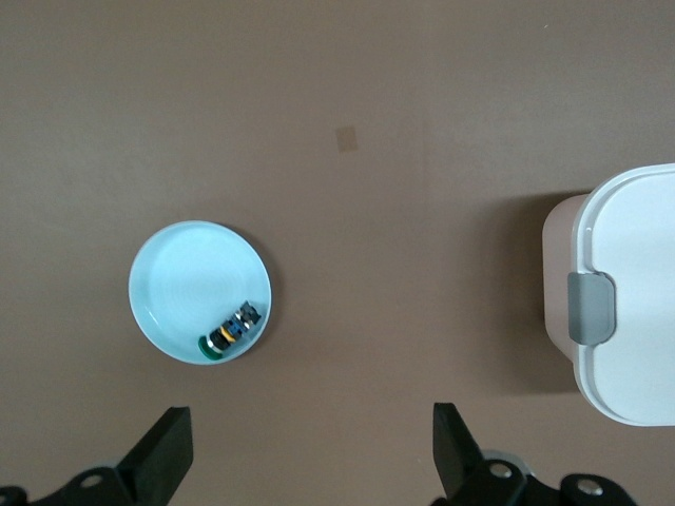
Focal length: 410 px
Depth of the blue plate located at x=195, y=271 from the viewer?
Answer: About 53.1 centimeters
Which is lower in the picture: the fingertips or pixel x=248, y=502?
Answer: Pixel x=248, y=502
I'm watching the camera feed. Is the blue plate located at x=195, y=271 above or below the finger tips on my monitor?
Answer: Above
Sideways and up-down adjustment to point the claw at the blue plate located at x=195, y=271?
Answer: 17.9 centimeters left and 1.2 centimeters up
